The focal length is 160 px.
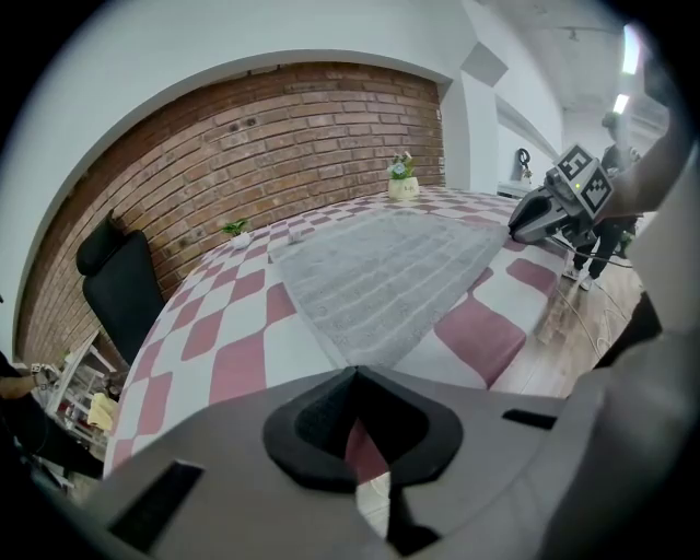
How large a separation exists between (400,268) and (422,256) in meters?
0.043

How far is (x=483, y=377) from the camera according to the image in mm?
88

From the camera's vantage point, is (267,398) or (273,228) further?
(273,228)

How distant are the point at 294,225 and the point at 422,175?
84.8 centimetres

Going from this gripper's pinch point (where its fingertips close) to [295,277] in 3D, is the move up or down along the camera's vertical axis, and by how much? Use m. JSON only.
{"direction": "up", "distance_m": 0.062}

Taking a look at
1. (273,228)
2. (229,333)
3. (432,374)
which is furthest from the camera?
(273,228)

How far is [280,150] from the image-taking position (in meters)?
0.541

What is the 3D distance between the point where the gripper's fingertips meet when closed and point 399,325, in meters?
0.049

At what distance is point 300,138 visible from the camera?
54.6 centimetres

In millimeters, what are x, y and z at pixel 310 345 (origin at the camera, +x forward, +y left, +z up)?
(143, 40, -56)

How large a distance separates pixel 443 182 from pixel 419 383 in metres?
1.286

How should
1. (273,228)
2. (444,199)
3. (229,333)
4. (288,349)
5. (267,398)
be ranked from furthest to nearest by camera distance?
1. (273,228)
2. (444,199)
3. (229,333)
4. (288,349)
5. (267,398)

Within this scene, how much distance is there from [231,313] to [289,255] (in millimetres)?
146

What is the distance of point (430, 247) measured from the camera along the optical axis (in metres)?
0.231

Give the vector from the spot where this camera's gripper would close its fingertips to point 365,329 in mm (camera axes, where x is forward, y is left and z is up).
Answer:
(33, -3, 12)

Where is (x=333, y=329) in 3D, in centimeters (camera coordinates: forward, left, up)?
(14.7, 1.9, -4.2)

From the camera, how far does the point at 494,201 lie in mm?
449

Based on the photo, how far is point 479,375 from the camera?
9.0cm

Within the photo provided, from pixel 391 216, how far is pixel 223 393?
16.95 inches

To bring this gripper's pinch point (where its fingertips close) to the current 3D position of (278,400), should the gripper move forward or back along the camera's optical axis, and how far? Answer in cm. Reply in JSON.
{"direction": "back", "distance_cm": 5.0}

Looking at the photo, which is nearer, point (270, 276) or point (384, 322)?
point (384, 322)

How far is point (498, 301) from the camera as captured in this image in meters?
0.136

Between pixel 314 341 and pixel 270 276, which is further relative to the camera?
pixel 270 276

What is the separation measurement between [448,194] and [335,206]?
1.636 feet

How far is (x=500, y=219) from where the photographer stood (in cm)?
30.9

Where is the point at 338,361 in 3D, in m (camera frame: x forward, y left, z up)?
(0.129, 0.012, -0.065)

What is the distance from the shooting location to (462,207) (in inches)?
16.41
